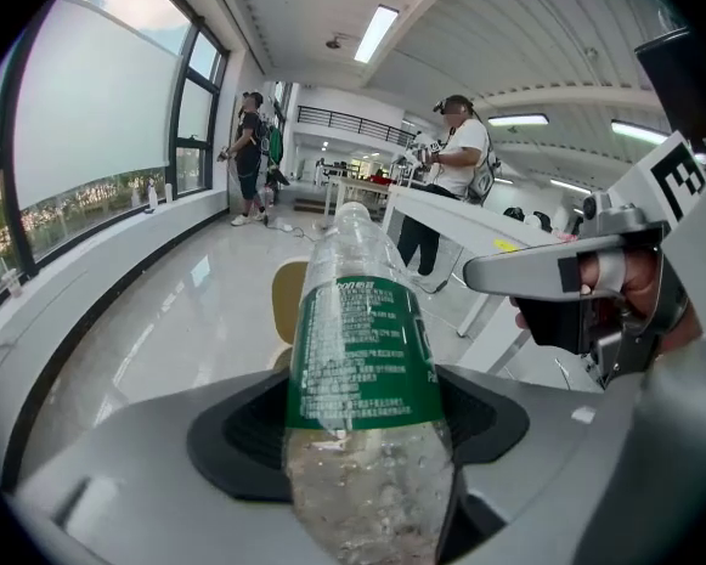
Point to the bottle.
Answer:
[359,373]

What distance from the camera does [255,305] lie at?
3.335ft

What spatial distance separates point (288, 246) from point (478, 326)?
1.80 m

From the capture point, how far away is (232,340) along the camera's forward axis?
78.7 centimetres

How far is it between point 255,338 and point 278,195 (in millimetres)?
3681

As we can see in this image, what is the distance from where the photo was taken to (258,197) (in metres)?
2.20

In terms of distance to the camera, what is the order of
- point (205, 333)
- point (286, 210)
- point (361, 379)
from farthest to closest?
point (286, 210)
point (205, 333)
point (361, 379)

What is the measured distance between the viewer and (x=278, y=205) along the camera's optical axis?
330.5 centimetres

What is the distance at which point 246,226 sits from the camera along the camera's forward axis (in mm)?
2073

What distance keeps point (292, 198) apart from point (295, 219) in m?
1.34

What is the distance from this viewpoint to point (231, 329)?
2.748 ft

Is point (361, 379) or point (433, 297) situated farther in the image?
point (433, 297)

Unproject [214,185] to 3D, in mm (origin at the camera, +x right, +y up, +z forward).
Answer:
(-2088, 1448, 2196)

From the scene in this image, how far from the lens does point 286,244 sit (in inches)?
70.30

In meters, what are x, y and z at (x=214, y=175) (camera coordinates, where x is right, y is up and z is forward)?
(-2.061, 1.570, 2.121)

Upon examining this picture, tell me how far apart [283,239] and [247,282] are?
84.3 centimetres

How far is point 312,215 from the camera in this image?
299.3cm

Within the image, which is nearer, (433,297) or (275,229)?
(433,297)
